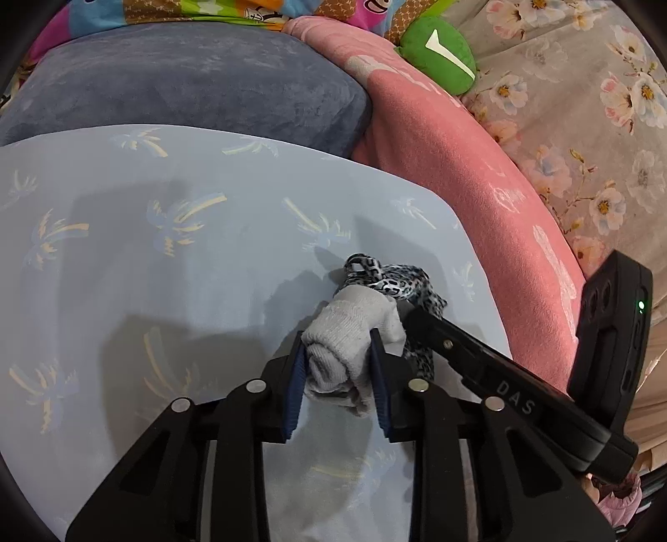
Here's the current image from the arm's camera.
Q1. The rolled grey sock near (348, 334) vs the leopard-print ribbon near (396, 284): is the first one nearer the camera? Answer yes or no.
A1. yes

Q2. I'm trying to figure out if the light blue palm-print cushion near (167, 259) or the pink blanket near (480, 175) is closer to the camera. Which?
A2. the light blue palm-print cushion

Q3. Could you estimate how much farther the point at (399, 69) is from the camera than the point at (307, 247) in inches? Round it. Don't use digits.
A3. thirteen inches

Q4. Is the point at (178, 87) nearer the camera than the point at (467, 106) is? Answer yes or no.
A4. yes

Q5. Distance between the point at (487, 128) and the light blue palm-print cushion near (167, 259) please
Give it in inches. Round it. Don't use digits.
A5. forty-five inches

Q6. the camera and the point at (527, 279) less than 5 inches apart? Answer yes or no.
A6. no

